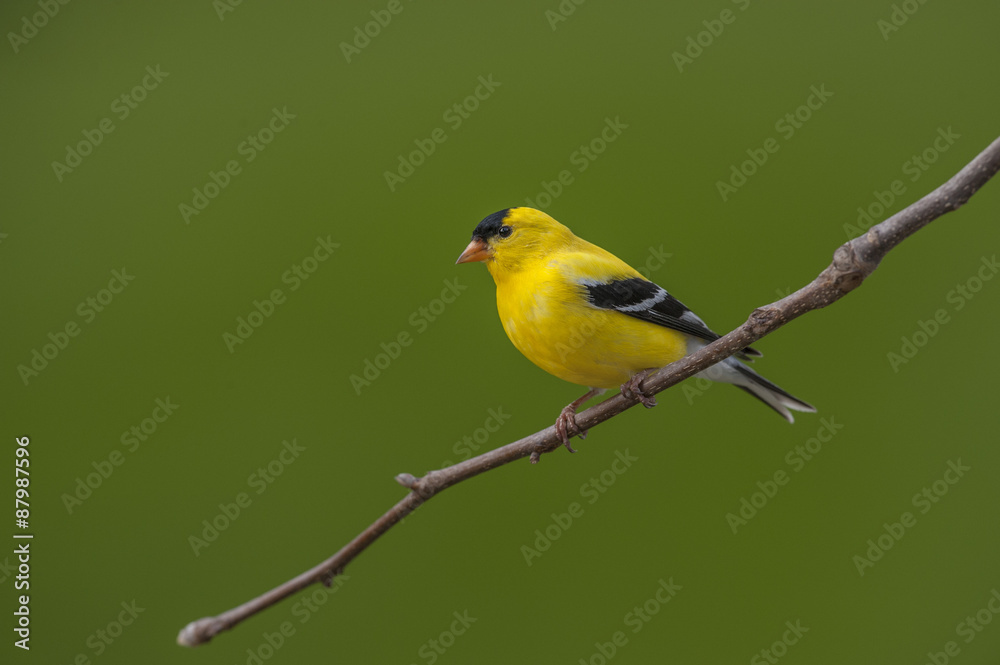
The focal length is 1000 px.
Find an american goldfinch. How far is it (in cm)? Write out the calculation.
Pixel: (594, 313)
Opposite edges: (471, 244), (792, 421)
Size in the image = sqrt((792 - 471)^2 + (421 - 244)^2) = 367 px
True size ≈ 11.5 cm
Distance from the camera = focal length * true size / size in the image = 1000 * 11.5 / 367 = 31.3 cm
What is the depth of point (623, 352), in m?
0.306
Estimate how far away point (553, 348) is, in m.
0.301
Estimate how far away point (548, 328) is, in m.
0.301
